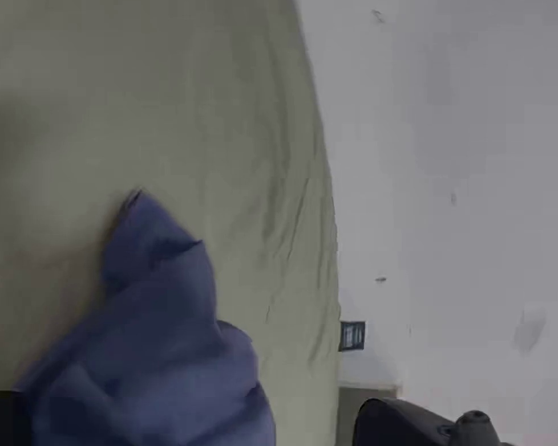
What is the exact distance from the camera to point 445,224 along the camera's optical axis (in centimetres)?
117.6

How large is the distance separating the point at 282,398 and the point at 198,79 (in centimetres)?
41.1

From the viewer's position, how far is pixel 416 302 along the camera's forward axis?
1329 mm

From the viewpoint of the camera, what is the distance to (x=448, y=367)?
4.647 ft

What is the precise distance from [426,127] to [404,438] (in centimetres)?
117.4

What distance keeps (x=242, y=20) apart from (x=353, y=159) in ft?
2.910

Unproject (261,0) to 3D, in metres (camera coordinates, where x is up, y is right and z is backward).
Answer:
(0.348, -0.006, -0.436)

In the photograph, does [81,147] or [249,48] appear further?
[249,48]

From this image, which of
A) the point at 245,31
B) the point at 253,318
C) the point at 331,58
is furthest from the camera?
the point at 331,58

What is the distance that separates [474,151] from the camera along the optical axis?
1048mm

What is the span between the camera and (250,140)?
0.310m

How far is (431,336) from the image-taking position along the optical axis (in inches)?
54.19

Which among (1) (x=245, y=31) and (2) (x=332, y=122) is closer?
(1) (x=245, y=31)

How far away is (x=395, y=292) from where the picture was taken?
1335 mm

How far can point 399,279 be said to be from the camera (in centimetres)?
130.5

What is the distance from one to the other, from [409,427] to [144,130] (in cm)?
17.0

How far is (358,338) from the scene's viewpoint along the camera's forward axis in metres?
1.460

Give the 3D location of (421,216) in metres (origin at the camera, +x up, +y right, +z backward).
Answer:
(0.032, 0.549, -1.189)

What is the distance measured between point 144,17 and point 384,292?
136.3cm

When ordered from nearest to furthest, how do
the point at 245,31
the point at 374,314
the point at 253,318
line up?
the point at 253,318 → the point at 245,31 → the point at 374,314

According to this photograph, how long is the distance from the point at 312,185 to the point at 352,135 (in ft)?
1.836

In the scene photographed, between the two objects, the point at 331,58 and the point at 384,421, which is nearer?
the point at 384,421

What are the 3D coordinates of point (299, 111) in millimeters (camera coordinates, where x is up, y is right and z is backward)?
(209, 45, -597)
